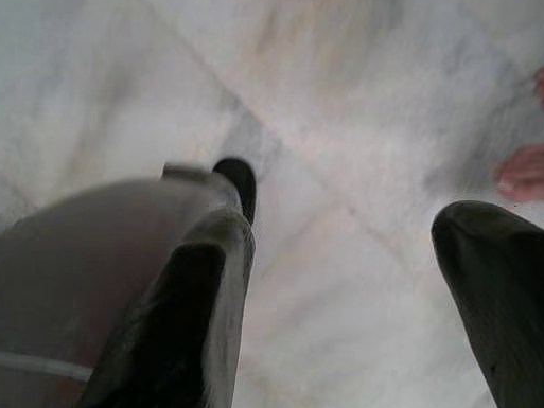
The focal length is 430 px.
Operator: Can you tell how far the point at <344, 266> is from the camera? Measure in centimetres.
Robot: The camera is 62.5 cm from the point at <344, 266>.
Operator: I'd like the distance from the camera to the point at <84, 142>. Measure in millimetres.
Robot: It's 600 mm away.
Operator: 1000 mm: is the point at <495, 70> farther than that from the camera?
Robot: No
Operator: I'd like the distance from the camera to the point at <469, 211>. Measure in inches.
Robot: Its depth is about 3.6 in.
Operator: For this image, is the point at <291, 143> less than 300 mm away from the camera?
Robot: No
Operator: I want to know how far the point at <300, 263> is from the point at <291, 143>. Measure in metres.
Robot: They're about 0.173 m apart.
